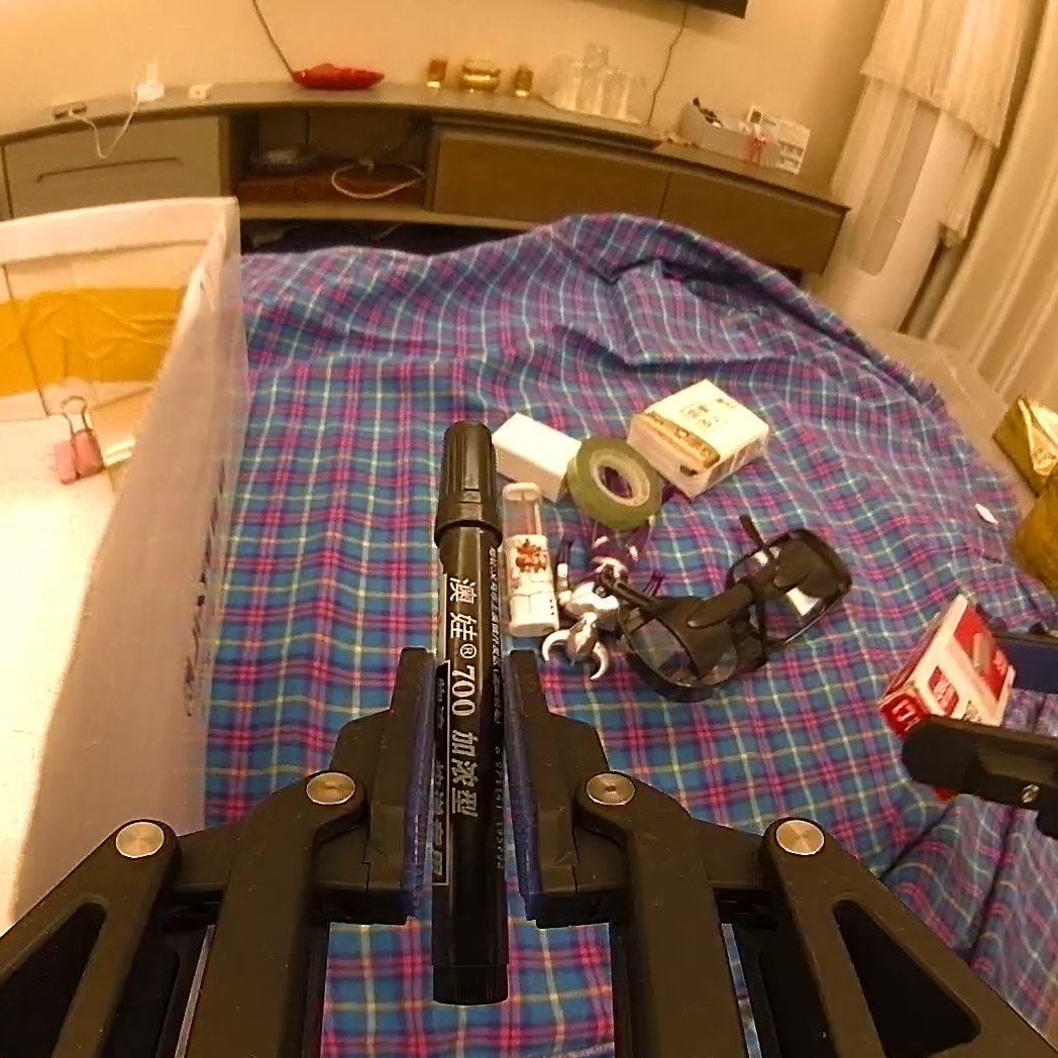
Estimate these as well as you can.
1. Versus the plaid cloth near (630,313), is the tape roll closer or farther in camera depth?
closer
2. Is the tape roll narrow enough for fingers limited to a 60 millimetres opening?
yep
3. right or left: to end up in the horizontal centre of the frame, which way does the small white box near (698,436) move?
left
